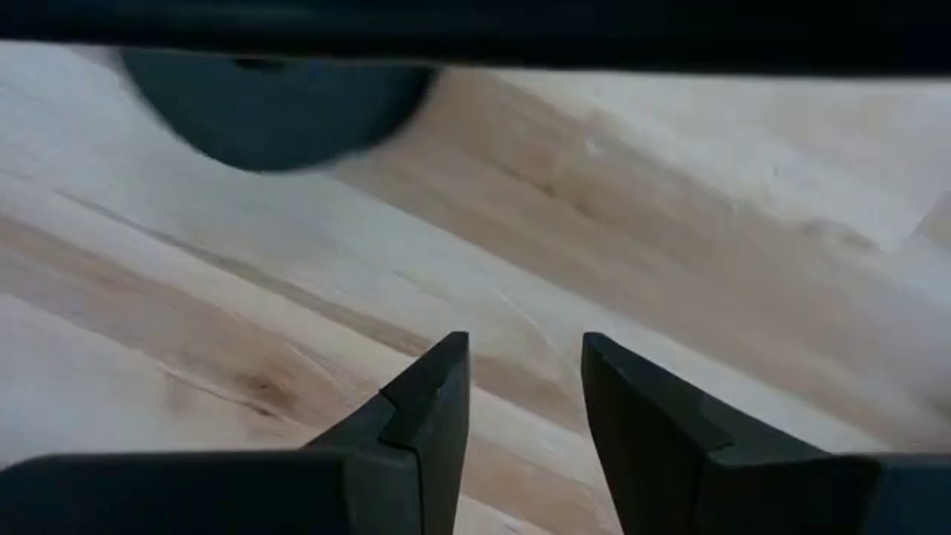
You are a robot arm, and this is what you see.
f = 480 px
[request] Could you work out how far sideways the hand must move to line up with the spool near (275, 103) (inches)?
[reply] Left by 2.1 inches
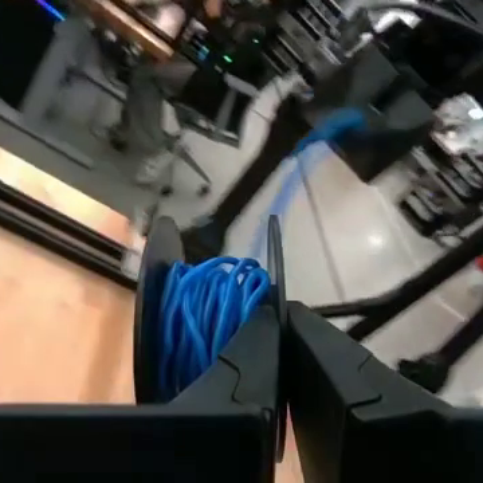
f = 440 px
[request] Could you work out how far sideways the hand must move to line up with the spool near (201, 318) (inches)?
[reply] Left by 0.8 inches
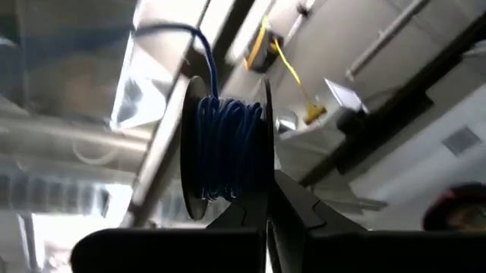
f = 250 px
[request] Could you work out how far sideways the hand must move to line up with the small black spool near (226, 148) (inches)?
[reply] Left by 0.7 inches
